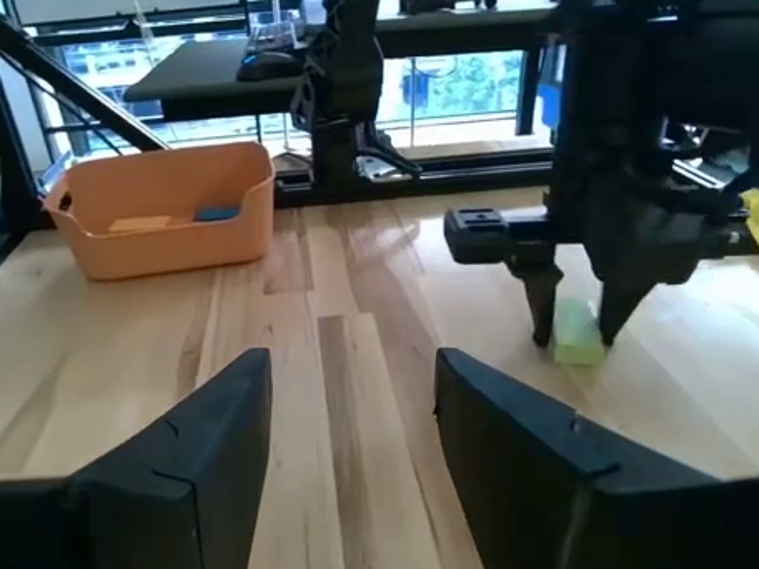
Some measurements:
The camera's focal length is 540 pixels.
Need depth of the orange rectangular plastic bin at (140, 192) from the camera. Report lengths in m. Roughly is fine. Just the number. 0.57
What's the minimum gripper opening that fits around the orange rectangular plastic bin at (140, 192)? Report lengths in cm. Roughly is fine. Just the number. 19
